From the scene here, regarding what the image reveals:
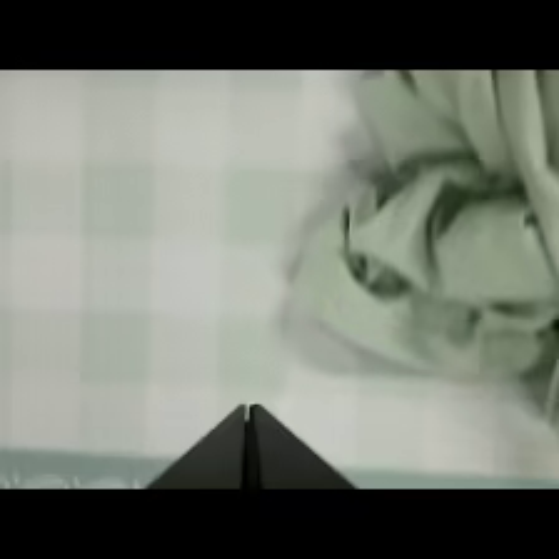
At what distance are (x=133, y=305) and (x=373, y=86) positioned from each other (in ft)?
0.588

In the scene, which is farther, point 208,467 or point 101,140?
point 101,140

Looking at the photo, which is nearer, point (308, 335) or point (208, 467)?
point (208, 467)

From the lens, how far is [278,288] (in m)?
0.331

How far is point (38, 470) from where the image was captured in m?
0.344

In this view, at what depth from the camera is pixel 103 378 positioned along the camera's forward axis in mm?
339

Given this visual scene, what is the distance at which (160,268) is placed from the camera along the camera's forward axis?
1.090 feet

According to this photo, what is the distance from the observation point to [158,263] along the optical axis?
0.332 m

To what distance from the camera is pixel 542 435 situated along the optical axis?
333mm

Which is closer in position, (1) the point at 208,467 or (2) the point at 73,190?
(1) the point at 208,467

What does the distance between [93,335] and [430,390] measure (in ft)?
0.658

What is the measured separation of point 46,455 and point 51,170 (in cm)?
16.8

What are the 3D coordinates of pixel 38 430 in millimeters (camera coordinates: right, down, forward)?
(-122, 72, 342)

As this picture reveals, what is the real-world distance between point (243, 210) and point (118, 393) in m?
0.130

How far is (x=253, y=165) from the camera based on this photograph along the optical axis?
1.060 feet

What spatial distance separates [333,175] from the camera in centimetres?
32.3

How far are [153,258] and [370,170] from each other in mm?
133

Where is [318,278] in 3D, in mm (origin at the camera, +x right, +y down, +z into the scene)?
(43, -18, 327)

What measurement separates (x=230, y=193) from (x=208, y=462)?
210 mm

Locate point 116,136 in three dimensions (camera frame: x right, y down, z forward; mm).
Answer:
(-71, -98, 322)

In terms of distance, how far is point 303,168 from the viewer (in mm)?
322
